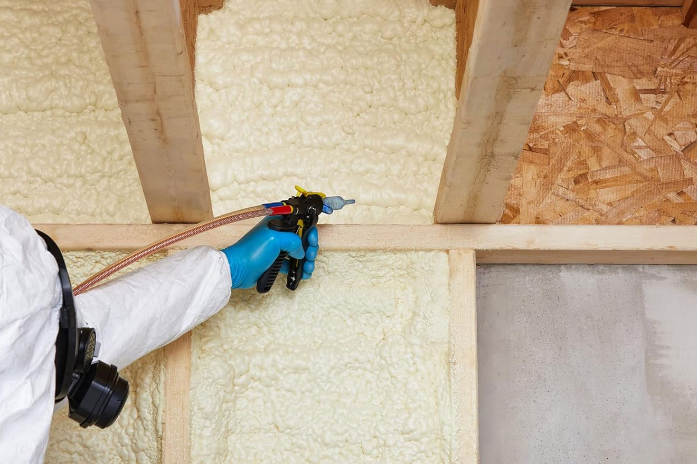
What does the black gun handle at pixel (x=296, y=268) measure across? Use a full sentence.
Answer:
The black gun handle at pixel (x=296, y=268) is roughly 0.1 feet across.
Distance of the white coverall sleeve at pixel (x=154, y=303) from the lens? Use a full sentence.
Answer:
Seen from the camera, the white coverall sleeve at pixel (x=154, y=303) lies at a depth of 5.2 feet.
Find the distance between the black gun handle at pixel (x=296, y=268) and the camera. Use a full sentence.
Answer:
The scene depth at the black gun handle at pixel (x=296, y=268) is 6.0 feet.
